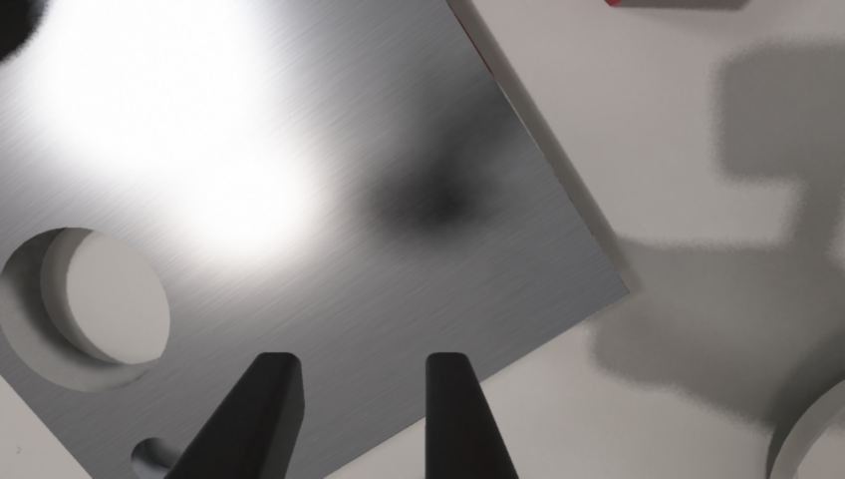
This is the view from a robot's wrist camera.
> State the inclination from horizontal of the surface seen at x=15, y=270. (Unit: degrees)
90°
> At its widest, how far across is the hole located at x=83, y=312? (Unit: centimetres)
5 cm
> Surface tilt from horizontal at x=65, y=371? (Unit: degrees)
90°
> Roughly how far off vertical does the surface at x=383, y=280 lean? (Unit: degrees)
90°
